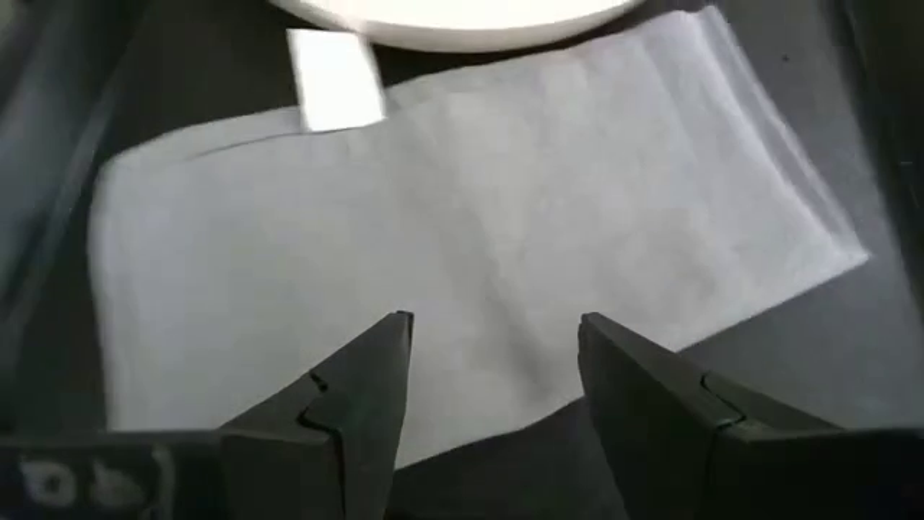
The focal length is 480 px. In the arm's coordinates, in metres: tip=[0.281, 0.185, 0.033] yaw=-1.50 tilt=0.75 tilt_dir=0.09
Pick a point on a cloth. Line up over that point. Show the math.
Cloth: at (477, 247)
Spot straight below the gripper: (497, 375)
Offset right in the picture ≈ -0.006 m
Offset up in the picture ≈ 0.045 m
Picture right, in the arm's axes = (cos(yaw), sin(yaw)) = (cos(-1.50), sin(-1.50)) = (0.071, -0.997)
Picture up, in the arm's axes = (-sin(yaw), cos(yaw)) = (0.997, 0.071)
Move = offset right × picture right + offset up × picture up = -0.006 × (0.071, -0.997) + 0.045 × (0.997, 0.071) = (0.044, 0.009) m
New position = tip + move = (0.281, 0.185) + (0.044, 0.009) = (0.325, 0.194) m
Distance to move = √(0.044² + 0.009²) = 0.045 m
Already lined up (within 0.02 m)? 0.045 ≥ 0.02, so no
